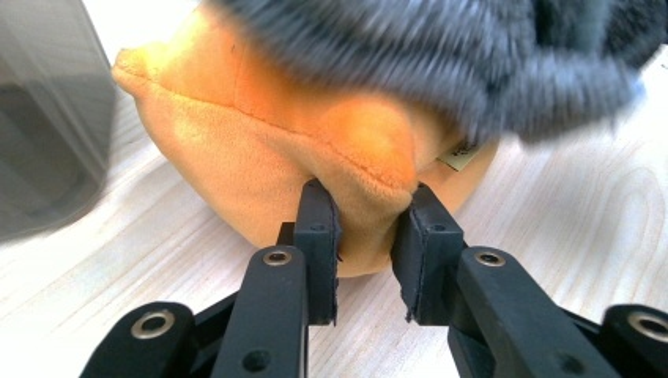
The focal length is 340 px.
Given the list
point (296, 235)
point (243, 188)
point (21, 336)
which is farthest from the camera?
point (21, 336)

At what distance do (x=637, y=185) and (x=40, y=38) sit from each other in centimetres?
29.7

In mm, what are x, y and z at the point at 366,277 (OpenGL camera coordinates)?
(15, -40, -153)

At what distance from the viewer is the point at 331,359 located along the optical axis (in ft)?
0.432

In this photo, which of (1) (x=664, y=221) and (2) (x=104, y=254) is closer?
(2) (x=104, y=254)

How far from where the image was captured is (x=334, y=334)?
0.451ft

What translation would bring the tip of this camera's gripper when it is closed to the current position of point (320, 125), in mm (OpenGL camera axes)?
(-14, 25, 11)

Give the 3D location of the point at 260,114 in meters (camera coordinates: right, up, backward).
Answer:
(-0.023, 0.024, -0.109)

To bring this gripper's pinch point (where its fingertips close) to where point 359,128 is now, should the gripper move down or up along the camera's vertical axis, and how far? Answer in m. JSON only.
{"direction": "up", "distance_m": 0.024}

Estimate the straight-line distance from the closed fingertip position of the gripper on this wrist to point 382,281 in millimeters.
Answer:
54

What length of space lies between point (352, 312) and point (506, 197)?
0.105m

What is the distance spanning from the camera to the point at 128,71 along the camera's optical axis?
105mm

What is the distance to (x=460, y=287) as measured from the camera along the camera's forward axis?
6.7 centimetres

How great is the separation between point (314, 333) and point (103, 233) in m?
0.109

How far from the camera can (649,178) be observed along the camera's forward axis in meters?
0.195

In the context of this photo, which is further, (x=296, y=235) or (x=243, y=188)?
(x=243, y=188)

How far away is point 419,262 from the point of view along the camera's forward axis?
2.97 inches

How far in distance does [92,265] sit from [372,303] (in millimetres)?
125

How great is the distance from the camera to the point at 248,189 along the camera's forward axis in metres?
0.105

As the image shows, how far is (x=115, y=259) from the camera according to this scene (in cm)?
15.2

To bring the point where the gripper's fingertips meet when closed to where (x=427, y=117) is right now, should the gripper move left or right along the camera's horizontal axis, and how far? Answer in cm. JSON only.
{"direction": "right", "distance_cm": 1.8}

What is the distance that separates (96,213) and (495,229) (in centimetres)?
19.7

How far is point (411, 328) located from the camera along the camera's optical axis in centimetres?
14.0

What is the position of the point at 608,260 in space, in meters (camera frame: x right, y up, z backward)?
(0.133, -0.035, -0.163)

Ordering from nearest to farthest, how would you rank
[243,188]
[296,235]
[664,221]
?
[296,235] → [243,188] → [664,221]

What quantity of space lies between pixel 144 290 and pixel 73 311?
0.089 feet

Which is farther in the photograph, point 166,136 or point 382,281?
point 382,281
